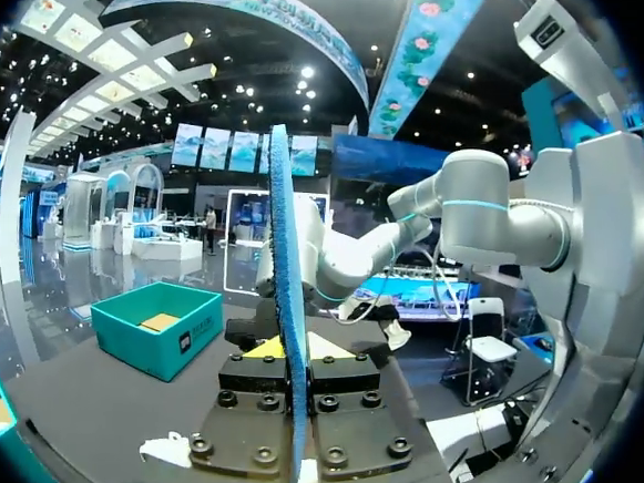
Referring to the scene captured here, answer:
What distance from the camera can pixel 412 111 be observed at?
16.216ft

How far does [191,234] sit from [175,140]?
3.119 meters

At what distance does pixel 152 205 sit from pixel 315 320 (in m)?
5.976

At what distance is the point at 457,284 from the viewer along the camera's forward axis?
217.8cm

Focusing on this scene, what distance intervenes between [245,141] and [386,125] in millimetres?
3935

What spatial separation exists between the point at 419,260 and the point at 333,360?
8.488 feet

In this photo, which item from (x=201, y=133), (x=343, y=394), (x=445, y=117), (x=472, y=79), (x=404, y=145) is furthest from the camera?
(x=201, y=133)

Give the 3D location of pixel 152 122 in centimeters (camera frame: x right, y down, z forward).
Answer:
(-515.9, -376.4, 514.0)

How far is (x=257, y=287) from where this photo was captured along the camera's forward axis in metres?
0.346

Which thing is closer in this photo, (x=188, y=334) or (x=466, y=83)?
(x=188, y=334)

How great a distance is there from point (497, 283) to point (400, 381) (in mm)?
5683

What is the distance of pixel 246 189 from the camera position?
616.5 cm

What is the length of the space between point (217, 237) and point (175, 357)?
20.307 feet

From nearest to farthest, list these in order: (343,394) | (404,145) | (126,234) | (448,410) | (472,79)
(343,394)
(448,410)
(404,145)
(472,79)
(126,234)

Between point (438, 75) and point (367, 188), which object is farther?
point (438, 75)

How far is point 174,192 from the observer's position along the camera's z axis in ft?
19.228

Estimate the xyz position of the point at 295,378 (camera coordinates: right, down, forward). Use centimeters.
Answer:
(-1.0, 5.3, 7.9)

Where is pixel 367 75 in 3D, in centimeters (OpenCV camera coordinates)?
(109.3, -381.6, 435.4)

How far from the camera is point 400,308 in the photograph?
220.4 centimetres

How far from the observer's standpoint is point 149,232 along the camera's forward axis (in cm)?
423.3

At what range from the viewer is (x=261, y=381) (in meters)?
0.069

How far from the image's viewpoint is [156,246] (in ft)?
13.028

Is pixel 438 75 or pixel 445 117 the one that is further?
pixel 445 117
